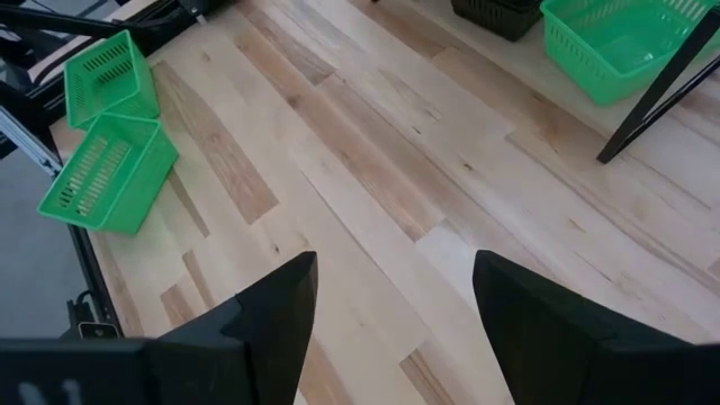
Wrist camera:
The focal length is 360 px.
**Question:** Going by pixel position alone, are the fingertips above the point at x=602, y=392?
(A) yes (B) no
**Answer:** A

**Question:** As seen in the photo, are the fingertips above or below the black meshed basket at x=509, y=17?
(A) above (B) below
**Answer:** B

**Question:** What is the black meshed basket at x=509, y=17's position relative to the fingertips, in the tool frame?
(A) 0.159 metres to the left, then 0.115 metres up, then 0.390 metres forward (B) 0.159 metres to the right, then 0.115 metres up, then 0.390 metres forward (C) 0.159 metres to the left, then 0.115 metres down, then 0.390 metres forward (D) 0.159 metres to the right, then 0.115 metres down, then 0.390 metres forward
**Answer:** B

